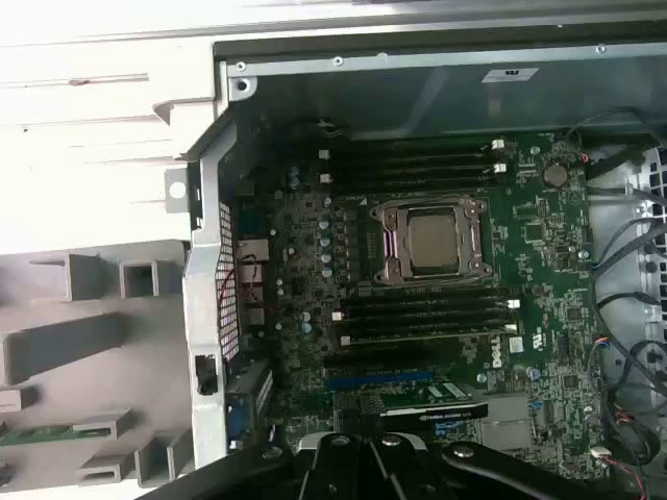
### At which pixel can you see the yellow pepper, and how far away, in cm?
not in view

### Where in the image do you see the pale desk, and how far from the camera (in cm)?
column 94, row 155, 37.5 centimeters

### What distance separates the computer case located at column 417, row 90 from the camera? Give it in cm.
27.0

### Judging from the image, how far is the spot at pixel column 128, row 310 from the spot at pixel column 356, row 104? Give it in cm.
26.1

